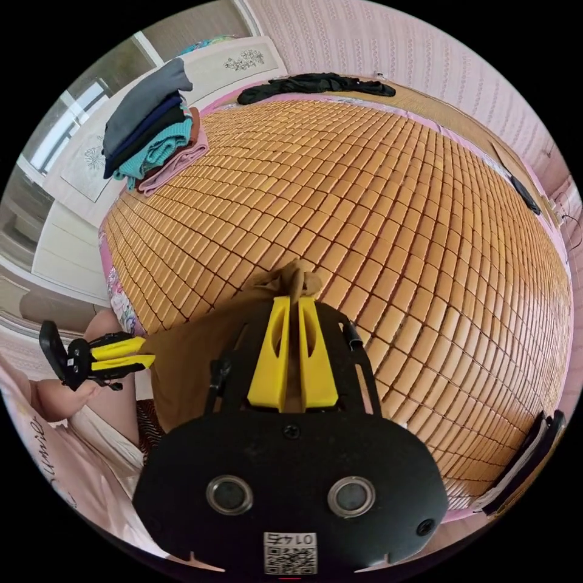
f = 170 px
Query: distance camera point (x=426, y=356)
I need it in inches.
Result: Around 6.1 in.
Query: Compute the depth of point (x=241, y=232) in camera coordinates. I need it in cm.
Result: Looks like 24.9 cm.
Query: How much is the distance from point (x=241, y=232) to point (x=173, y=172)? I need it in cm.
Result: The distance is about 40.6 cm.
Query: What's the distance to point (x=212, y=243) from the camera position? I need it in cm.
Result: Roughly 25.6 cm.
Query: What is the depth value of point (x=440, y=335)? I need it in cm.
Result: It's 15.6 cm away.
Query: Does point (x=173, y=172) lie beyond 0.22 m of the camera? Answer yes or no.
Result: Yes.
